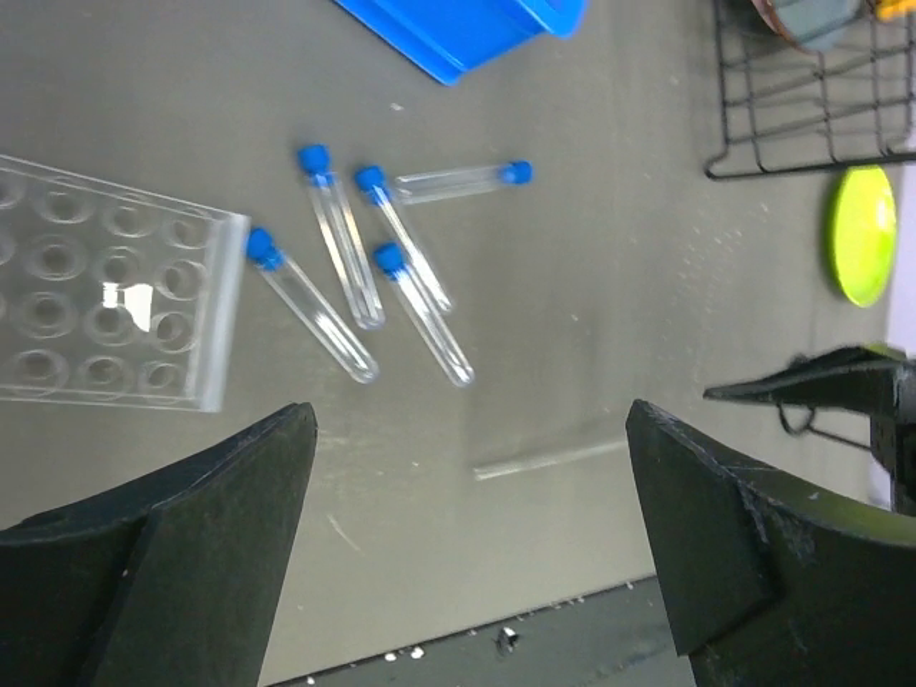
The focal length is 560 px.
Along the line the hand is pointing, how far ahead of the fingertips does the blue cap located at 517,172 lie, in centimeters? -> About 19.4 cm
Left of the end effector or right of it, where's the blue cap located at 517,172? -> Right
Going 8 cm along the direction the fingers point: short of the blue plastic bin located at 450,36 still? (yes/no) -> Yes
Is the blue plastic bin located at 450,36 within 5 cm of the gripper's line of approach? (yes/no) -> Yes
